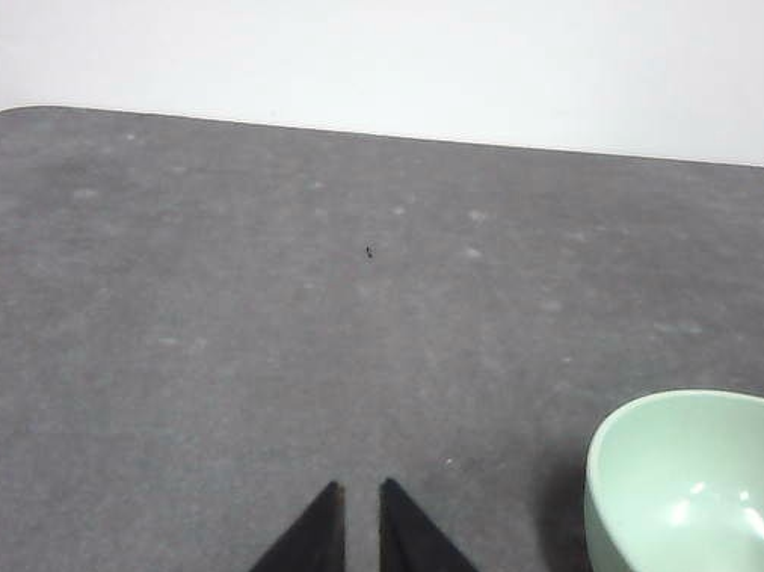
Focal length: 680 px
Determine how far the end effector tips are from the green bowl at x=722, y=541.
8.8 inches in a straight line.
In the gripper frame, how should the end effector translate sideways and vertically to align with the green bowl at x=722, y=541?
It's 5.8 inches right and 4.2 inches down.
